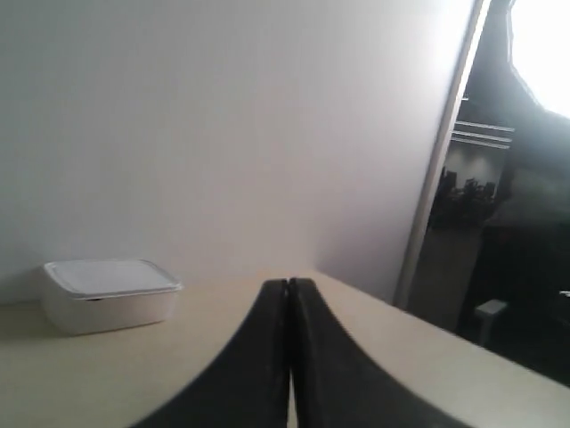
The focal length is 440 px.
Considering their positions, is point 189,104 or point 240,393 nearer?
point 240,393

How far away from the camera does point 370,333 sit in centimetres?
84.8

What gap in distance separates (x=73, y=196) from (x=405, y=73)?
3.128ft

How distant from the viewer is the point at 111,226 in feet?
2.420

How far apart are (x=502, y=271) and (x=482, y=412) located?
7.331 feet

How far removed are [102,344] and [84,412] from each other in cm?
14.2

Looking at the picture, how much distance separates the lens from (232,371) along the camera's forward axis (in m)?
0.074

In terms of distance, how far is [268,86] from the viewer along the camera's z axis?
906 millimetres

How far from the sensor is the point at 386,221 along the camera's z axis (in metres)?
1.411

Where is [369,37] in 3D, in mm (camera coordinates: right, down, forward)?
(213, -391, 1097)

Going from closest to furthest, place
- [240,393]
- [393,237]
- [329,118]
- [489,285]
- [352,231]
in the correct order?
[240,393] → [329,118] → [352,231] → [393,237] → [489,285]

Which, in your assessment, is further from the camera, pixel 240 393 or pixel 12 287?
pixel 12 287

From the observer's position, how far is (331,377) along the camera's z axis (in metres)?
0.071

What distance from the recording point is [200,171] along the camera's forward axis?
838mm

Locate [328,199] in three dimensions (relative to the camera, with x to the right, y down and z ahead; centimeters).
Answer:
(11.8, 1.3, 115.3)

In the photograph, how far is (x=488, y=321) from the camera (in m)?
1.292

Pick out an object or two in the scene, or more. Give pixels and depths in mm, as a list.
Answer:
- white container (108, 294): 623 mm
- dark doorway (517, 223): 2632 mm

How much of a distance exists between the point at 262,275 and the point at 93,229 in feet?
1.428
